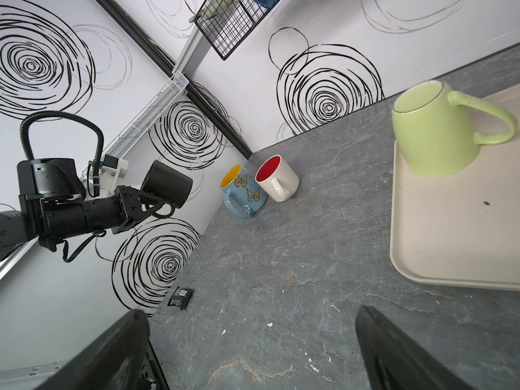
1. How far must you still advance to be level with the beige tray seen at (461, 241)? Reply in plain English.
13.7 cm forward.
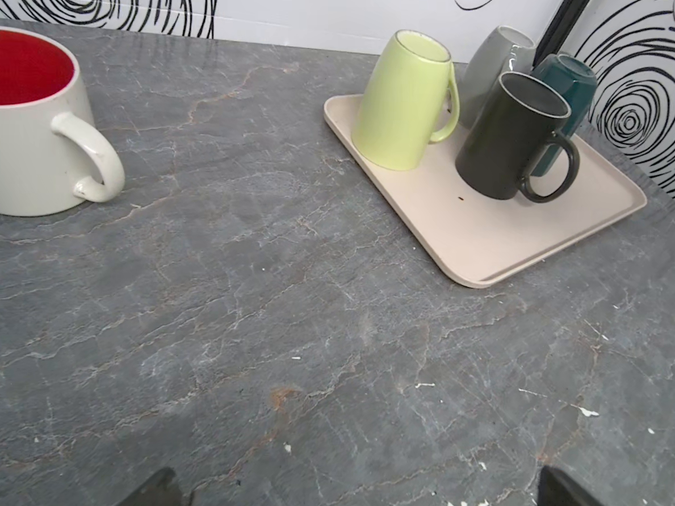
2. How far must you still advance to be level with the light green mug? Reply in plain English.
31.9 cm forward.
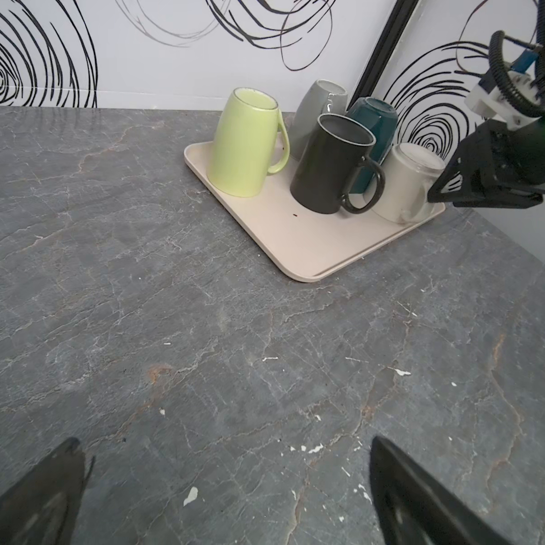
3. How far must you still advance to be level with the white mug seen at (414, 165)? Reply in plain English.
36.3 cm forward.
